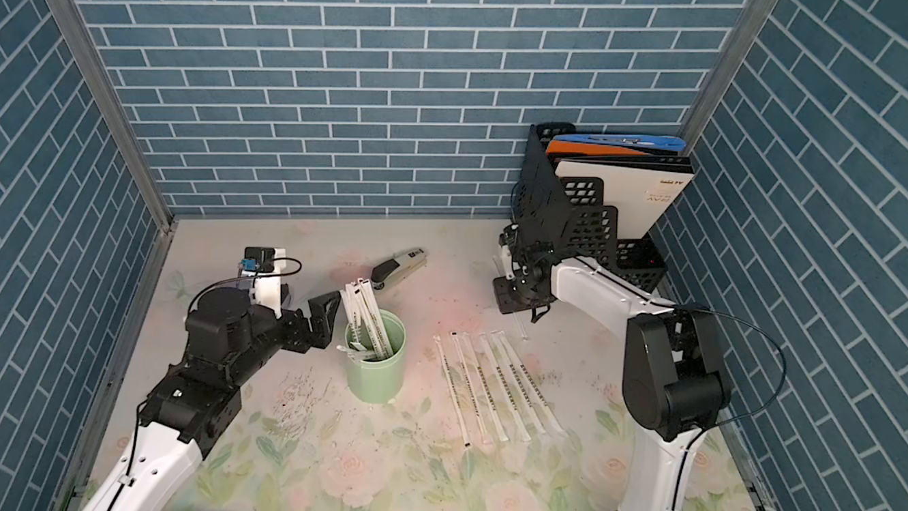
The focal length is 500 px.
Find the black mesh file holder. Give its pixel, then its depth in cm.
(548, 205), 97.1 cm
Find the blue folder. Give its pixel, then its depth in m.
(649, 144), 0.969 m
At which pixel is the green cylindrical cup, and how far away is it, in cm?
(379, 380), 87.4 cm
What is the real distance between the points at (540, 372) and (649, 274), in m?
0.33
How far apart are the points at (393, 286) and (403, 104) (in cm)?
38.5
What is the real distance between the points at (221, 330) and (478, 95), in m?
0.73
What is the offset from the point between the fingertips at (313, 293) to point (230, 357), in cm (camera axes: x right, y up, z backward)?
-6.6, -5.9, 19.2
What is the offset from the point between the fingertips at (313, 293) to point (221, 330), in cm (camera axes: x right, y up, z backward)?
-6.8, -2.6, 21.3
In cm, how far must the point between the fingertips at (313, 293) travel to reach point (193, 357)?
22.8
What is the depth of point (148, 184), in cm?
116.7
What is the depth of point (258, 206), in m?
1.25
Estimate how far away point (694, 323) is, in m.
0.55
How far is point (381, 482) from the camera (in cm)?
84.2
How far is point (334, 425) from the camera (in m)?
0.91
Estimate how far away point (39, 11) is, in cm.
83.1
